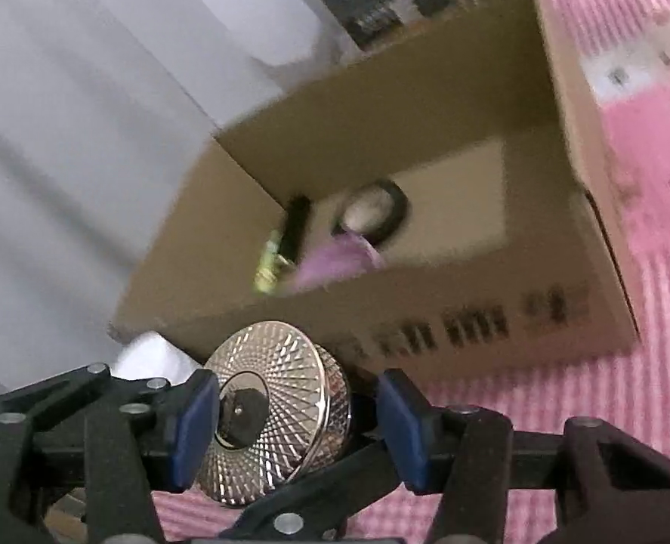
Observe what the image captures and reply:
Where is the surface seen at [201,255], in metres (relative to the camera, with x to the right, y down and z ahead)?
(-0.108, -0.013, 0.446)

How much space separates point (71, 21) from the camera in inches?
52.76

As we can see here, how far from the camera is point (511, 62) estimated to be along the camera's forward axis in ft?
1.217

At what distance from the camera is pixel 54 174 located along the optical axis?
1.300m

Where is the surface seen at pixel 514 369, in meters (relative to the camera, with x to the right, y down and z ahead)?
(0.098, 0.054, 0.296)

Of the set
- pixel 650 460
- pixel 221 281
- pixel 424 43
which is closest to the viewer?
pixel 650 460

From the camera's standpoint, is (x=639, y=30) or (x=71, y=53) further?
(x=71, y=53)

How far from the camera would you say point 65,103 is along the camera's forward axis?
1324mm

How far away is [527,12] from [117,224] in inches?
51.75

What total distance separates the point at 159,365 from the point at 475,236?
0.222m

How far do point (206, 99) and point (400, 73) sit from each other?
1396 mm

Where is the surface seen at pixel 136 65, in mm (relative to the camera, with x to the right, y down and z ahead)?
(-578, -607, 1504)

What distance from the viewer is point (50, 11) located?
128.9 cm

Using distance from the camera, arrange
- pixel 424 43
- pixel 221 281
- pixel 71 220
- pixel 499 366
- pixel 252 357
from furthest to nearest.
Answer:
pixel 71 220 > pixel 221 281 > pixel 424 43 > pixel 499 366 > pixel 252 357

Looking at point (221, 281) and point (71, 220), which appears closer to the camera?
point (221, 281)

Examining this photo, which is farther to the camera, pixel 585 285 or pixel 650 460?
pixel 585 285

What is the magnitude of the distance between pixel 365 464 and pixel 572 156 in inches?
5.87

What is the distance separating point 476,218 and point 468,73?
107 millimetres

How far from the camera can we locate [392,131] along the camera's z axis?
0.446m

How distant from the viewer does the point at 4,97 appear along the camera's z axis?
1.189m

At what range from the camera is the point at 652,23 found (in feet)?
1.253

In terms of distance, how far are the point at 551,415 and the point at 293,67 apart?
162.0cm

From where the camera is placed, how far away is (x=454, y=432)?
9.7 cm
